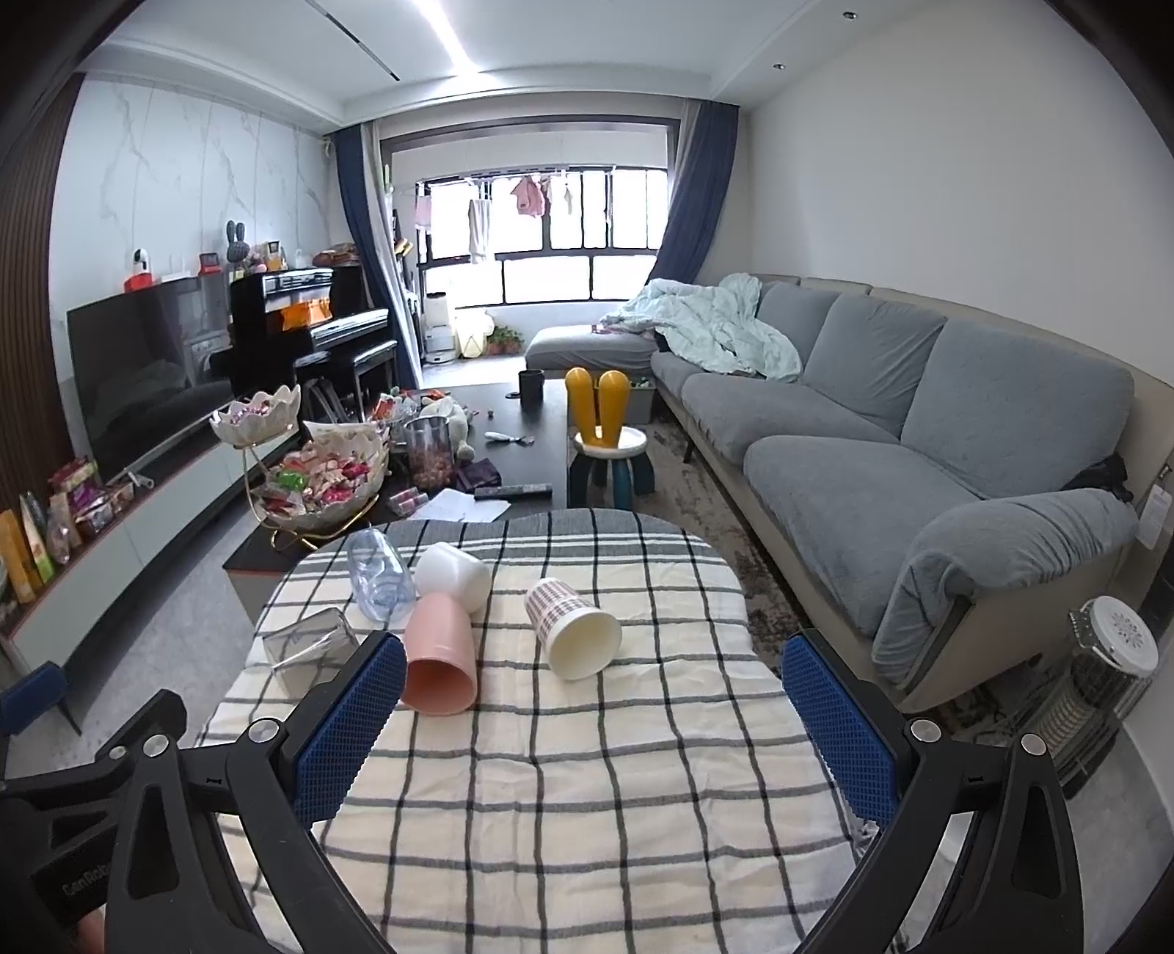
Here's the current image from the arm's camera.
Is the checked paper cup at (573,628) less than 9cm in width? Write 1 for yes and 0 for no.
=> 1
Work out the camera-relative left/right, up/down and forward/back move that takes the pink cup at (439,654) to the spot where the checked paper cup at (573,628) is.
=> right by 10.7cm, up by 1.4cm and forward by 4.2cm
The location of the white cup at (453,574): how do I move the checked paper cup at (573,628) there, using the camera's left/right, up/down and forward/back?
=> left by 12.6cm, up by 3.4cm and forward by 6.8cm
